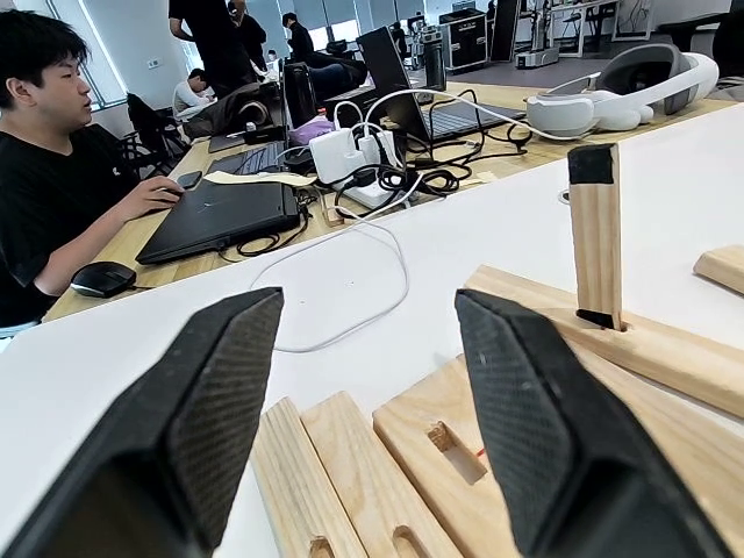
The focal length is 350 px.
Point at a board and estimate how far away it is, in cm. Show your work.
Location: (391, 517)
Edge pixels: (346, 510), (401, 471)
Span in the image = sqrt((401 - 346)**2 + (510 - 471)**2) = 67 px
Real span ~ 3.4 cm
Distance = focal length * real span / span in the image = 350 * 3.4 / 67 = 17.8 cm
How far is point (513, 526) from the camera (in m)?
0.07
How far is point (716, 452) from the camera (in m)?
0.17
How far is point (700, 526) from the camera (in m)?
0.04
